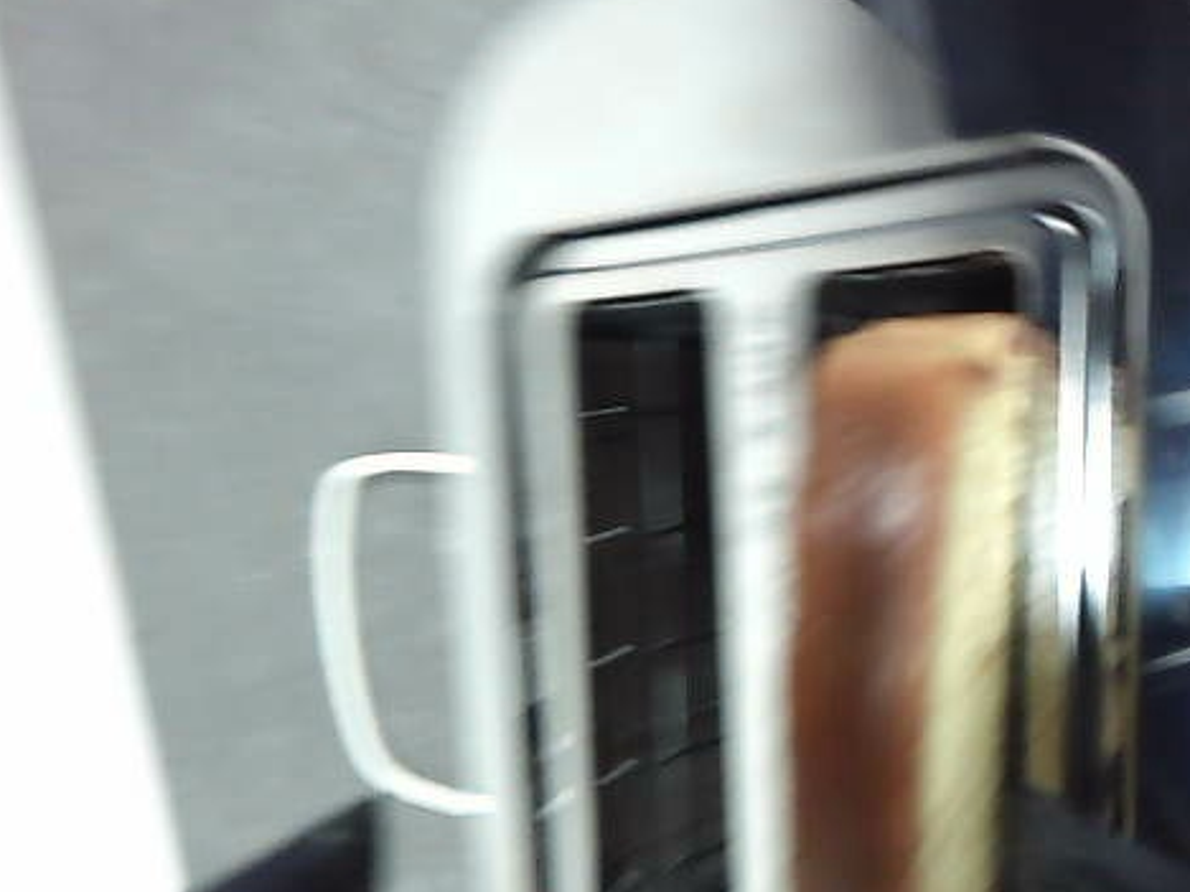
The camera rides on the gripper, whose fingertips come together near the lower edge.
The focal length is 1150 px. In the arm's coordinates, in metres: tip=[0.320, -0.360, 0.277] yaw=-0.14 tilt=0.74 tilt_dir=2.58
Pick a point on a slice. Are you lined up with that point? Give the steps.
Slice: at (909, 700)
Spot straight below the gripper: (857, 814)
Offset right in the picture ≈ 0.007 m
Offset up in the picture ≈ 0.015 m
Picture right, in the arm's axes = (cos(yaw), sin(yaw)) = (cos(-0.14), sin(-0.14)) = (0.990, -0.140)
Picture up, in the arm's axes = (-sin(yaw), cos(yaw)) = (0.140, 0.990)
Move = offset right × picture right + offset up × picture up = 0.007 × (0.990, -0.140) + 0.015 × (0.140, 0.990) = (0.009, 0.014) m
New position = tip + move = (0.320, -0.360) + (0.009, 0.014) = (0.329, -0.346) m
Length of the move = √(0.009² + 0.014²) = 0.017 m
Lined up (within 0.02 m)? 0.017 < 0.02, so yes
